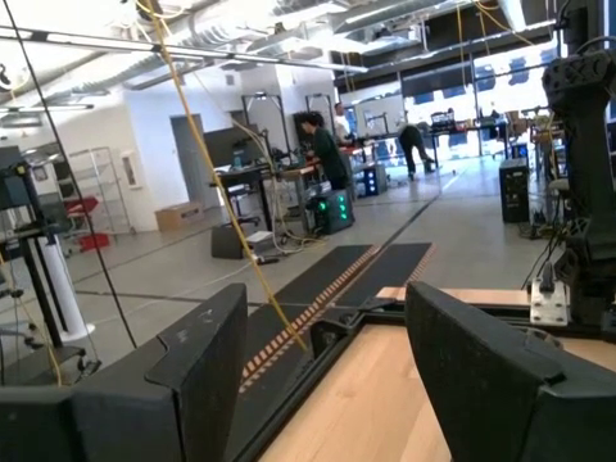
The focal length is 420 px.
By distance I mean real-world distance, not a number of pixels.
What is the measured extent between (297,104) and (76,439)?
19.637ft

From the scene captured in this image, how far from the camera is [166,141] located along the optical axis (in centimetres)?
622.1

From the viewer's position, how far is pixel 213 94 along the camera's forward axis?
5679 mm

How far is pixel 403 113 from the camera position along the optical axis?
560.2 centimetres

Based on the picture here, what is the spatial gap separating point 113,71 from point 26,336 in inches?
155.64

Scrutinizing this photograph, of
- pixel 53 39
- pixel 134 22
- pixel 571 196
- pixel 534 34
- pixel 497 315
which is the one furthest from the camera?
pixel 534 34

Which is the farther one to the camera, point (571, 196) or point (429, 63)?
point (429, 63)

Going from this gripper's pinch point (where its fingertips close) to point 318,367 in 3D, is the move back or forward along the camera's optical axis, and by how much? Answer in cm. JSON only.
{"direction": "forward", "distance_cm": 55.4}

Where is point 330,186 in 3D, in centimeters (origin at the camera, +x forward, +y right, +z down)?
(515.2, 27.0, -54.4)

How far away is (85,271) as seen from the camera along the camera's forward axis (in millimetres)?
5069

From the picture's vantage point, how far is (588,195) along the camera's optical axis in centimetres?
60.1

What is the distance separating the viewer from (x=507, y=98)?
17.834 ft

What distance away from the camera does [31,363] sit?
2.629 m

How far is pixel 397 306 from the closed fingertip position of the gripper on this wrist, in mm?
750

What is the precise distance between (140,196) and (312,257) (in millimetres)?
3306

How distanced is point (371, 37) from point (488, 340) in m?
6.209

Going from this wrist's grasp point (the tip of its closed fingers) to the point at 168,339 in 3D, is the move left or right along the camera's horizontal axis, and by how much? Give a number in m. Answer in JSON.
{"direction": "left", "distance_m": 0.030}

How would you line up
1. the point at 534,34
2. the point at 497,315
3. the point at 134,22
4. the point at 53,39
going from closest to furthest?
the point at 497,315
the point at 53,39
the point at 134,22
the point at 534,34

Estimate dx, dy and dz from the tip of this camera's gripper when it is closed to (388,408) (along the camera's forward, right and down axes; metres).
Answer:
(0.452, 0.103, 0.219)

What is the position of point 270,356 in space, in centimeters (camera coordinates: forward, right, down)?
(246.2, -22.8, 74.5)

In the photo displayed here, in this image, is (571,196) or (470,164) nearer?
(571,196)

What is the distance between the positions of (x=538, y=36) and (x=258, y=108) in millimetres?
3615

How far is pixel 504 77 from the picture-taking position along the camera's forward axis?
537.7 centimetres

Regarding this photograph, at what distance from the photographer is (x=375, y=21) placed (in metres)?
5.196

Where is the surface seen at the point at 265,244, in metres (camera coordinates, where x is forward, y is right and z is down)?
(4.802, -0.502, 0.156)

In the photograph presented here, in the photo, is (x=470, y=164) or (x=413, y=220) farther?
(x=470, y=164)

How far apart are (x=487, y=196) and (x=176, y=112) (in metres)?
4.521
